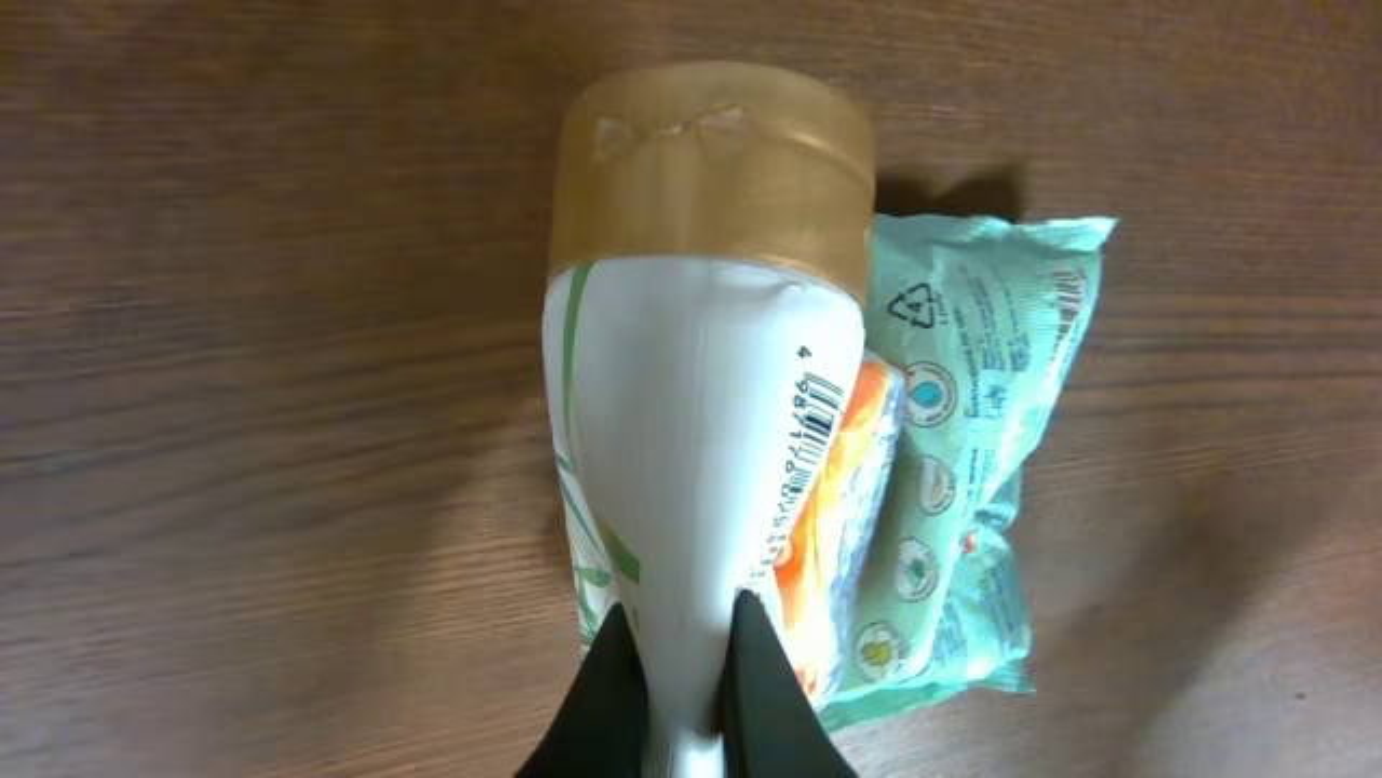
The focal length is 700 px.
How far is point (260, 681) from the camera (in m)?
0.15
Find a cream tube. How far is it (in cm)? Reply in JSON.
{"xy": [702, 320], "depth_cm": 8.4}
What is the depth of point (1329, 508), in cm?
27.3
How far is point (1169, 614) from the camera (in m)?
0.25
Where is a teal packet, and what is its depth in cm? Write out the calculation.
Pixel: (985, 282)
Endpoints: (942, 698), (994, 219)
Apparent size = √((994 - 942)² + (698 - 219)²) = 482 px
Actual size ≈ 11.8 cm
Distance = focal length × actual size / apparent size = 700 × 11.8 / 482 = 17.1 cm
